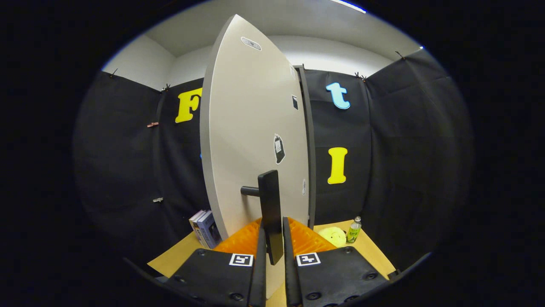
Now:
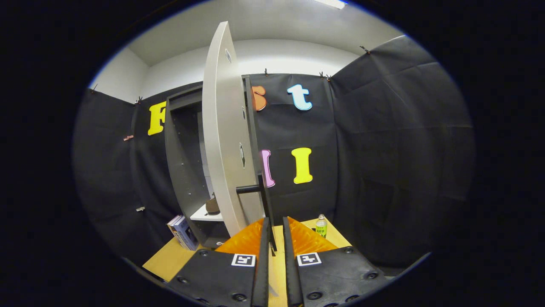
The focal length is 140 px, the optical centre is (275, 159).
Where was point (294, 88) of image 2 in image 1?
[332, 86]
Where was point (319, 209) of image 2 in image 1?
[349, 212]
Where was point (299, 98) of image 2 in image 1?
[337, 96]
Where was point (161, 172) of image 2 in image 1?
[185, 162]
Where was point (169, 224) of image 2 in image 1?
[191, 220]
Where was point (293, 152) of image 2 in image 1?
[330, 150]
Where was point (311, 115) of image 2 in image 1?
[349, 115]
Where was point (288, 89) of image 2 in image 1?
[327, 87]
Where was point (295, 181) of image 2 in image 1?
[329, 181]
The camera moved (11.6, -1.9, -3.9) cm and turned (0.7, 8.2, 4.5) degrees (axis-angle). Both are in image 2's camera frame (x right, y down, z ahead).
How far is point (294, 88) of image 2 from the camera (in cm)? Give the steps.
In image 1: (332, 86)
Lens distortion: too large to triangulate
Estimated depth ≈ 100.9 cm
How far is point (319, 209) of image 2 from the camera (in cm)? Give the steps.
In image 1: (349, 212)
Lens distortion: too large to triangulate
Estimated depth ≈ 110.2 cm
